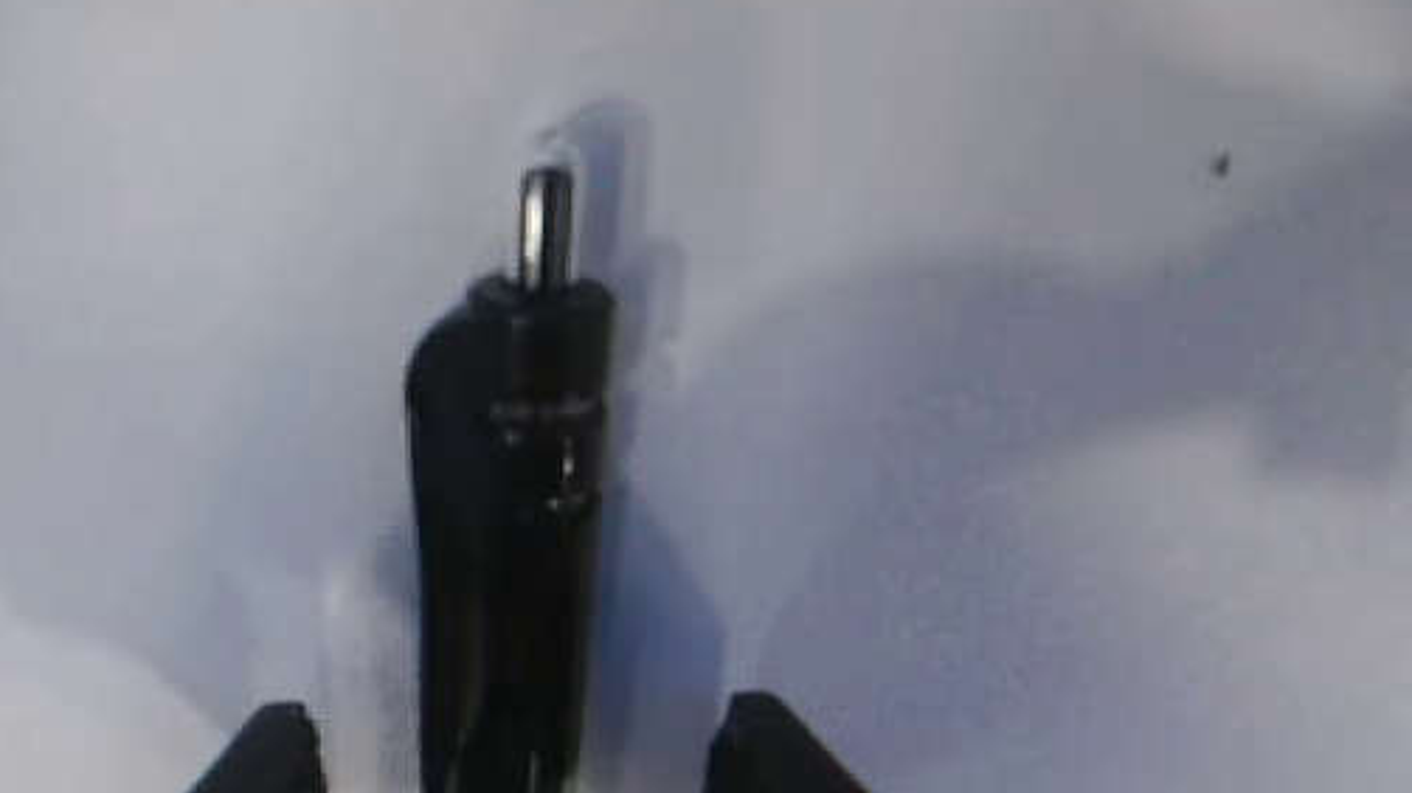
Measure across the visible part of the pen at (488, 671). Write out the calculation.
Real size ≈ 1.4 cm
Edge pixels: (421, 667), (587, 677)
Size in the image = √((587 − 421)² + (677 − 667)²) = 166 px
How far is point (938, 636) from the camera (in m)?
0.12
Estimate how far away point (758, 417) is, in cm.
11.3
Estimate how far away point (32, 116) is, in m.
0.11
